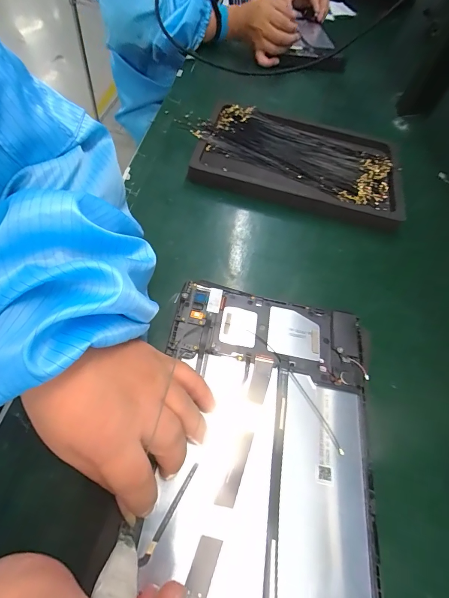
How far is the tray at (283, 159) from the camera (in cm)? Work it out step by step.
Edge pixels: (194, 132), (402, 184)
True size ≈ 26.9 cm
Size in pixels = √((402 - 194)² + (184 - 132)²) = 214 px
Focal length ≈ 330 px
Depth = focal length × true size / size in pixels = 330 × 26.9 / 214 = 41.5 cm
